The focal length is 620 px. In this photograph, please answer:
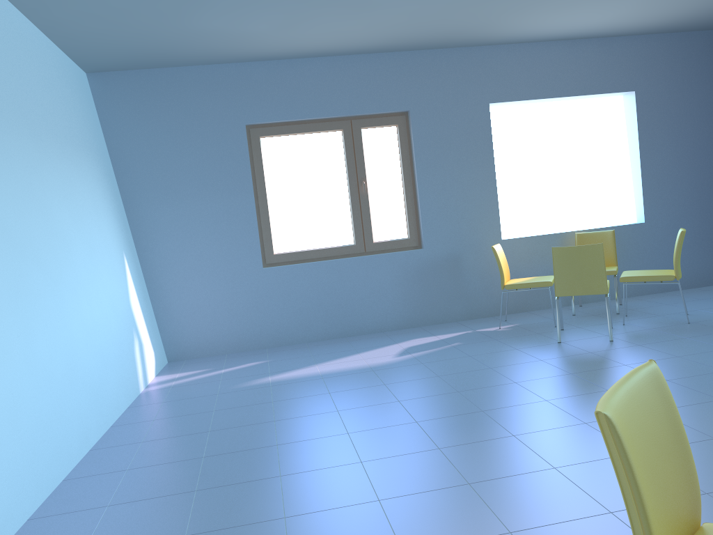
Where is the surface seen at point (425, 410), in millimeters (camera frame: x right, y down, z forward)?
(369, 763, 3291)

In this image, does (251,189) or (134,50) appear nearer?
(134,50)

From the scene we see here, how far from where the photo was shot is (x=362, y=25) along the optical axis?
4.67 m

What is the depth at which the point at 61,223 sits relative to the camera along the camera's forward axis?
11.2ft

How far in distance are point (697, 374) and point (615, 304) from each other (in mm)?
2421

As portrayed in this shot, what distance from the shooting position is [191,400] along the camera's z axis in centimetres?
403

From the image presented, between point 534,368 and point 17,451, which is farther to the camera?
point 534,368

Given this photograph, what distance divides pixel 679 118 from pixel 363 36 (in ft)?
10.8

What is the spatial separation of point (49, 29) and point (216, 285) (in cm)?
232

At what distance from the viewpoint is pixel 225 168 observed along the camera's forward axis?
17.6 ft

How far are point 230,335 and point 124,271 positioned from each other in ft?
3.81

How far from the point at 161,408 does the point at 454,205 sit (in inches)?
124

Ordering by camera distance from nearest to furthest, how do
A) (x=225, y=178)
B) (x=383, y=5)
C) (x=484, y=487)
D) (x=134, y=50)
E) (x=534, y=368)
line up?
(x=484, y=487), (x=534, y=368), (x=383, y=5), (x=134, y=50), (x=225, y=178)

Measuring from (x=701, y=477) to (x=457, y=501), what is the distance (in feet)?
2.86

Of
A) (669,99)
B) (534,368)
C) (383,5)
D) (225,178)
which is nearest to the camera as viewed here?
(534,368)

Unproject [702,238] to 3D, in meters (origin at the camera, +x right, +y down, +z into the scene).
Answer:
(3.44, -0.29, 6.14)

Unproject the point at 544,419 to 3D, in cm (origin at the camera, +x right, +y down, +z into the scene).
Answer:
(90, 73, 296)

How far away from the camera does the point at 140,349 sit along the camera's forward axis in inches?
177

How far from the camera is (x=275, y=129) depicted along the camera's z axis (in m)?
5.45

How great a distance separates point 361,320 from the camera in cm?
562

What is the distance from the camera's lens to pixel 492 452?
8.65ft

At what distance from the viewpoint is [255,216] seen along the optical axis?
17.8 feet

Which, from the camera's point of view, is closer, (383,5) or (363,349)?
(383,5)
